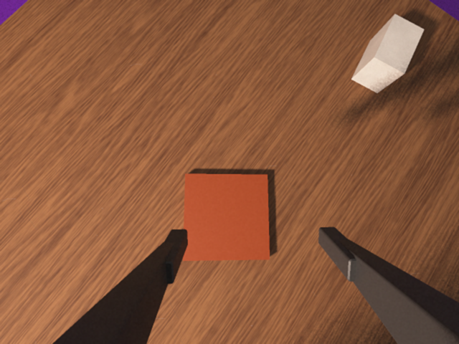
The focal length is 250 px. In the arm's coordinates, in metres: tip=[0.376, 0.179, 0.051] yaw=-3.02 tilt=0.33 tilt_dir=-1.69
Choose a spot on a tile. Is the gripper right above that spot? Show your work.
Tile: at (226, 217)
Going straight down, the gripper lands at: (233, 225)
Error right in the image ≈ -0.005 m
Error up in the image ≈ 0.007 m
Image right, in the arm's axes = (cos(yaw), sin(yaw)) = (cos(-3.02), sin(-3.02)) = (-0.993, -0.121)
Image up, in the arm's axes = (-sin(yaw), cos(yaw)) = (0.121, -0.993)
Move = error right × image right + error up × image up = -0.005 × (-0.993, -0.121) + 0.007 × (0.121, -0.993) = (0.006, -0.006) m
Goal = tip + move = (0.376, 0.179) + (0.006, -0.006) = (0.382, 0.173) m
Length of the move = √(0.006² + (-0.006)²) = 0.008 m
Lined up (within 0.02 m)? 0.008 < 0.02, so yes
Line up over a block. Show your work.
Block: at (388, 54)
Going straight down, the gripper lands at: (233, 225)
Error right in the image ≈ 0.140 m
Error up in the image ≈ 0.150 m
Image right, in the arm's axes = (cos(yaw), sin(yaw)) = (cos(-3.02), sin(-3.02)) = (-0.993, -0.121)
Image up, in the arm's axes = (-sin(yaw), cos(yaw)) = (0.121, -0.993)
Move = error right × image right + error up × image up = 0.140 × (-0.993, -0.121) + 0.150 × (0.121, -0.993) = (-0.121, -0.166) m
Goal = tip + move = (0.376, 0.179) + (-0.121, -0.166) = (0.255, 0.013) m
Length of the move = √((-0.121)² + (-0.166)²) = 0.205 m
Already lined up (within 0.02 m)? 0.205 ≥ 0.02, so no
